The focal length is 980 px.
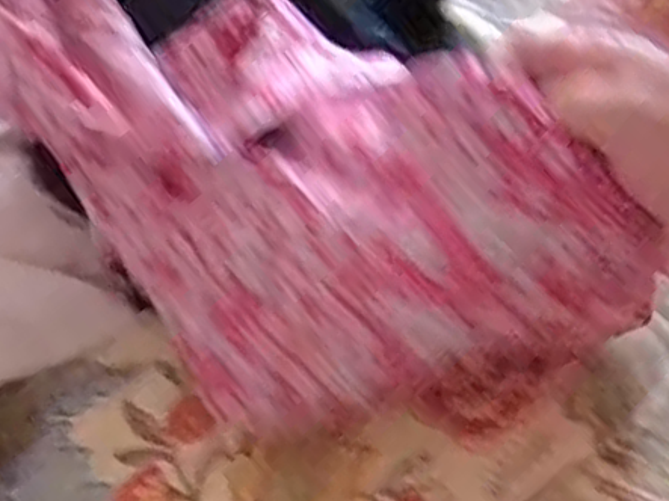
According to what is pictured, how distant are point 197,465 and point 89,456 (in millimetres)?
50

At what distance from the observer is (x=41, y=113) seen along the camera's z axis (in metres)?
0.432

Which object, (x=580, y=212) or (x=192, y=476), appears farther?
(x=192, y=476)

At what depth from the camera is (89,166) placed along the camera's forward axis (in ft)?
1.449

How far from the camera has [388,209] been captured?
0.374 metres

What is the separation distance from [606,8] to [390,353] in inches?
15.58

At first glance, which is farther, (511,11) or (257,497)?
(511,11)

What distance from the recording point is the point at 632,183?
13.62 inches

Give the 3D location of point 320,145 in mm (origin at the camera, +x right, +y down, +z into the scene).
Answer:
(-5, -44, 410)

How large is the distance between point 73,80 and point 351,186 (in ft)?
0.482

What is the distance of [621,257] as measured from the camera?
1.180ft

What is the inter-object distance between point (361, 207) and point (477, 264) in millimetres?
52

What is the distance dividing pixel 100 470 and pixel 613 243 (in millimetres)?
258

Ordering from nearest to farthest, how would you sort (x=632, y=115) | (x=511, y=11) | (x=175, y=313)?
1. (x=632, y=115)
2. (x=175, y=313)
3. (x=511, y=11)

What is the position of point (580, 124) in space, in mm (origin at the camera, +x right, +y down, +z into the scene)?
(89, -45, 347)

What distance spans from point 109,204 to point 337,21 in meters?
0.223

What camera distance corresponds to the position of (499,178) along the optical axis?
0.357 metres

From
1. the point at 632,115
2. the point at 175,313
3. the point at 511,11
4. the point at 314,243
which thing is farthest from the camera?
the point at 511,11

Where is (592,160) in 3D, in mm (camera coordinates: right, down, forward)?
(93, -32, 347)

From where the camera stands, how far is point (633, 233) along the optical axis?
0.355m

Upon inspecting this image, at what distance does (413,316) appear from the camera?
36.5 cm

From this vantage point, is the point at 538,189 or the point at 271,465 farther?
the point at 271,465

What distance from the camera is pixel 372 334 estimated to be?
0.373 metres
